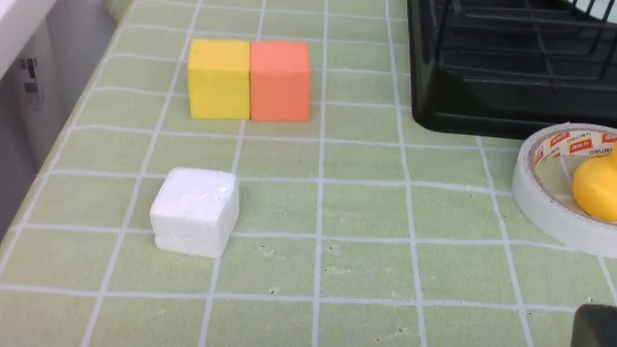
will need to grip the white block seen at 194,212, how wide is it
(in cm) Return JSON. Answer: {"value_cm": 4.2}
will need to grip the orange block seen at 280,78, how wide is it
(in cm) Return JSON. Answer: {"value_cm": 3.5}
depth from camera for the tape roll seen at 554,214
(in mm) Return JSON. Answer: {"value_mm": 355}
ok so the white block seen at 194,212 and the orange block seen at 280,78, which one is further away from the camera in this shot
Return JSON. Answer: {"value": "orange block"}
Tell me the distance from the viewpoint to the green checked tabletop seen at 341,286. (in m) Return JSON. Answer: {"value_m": 0.325}
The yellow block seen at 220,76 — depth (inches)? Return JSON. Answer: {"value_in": 15.7}
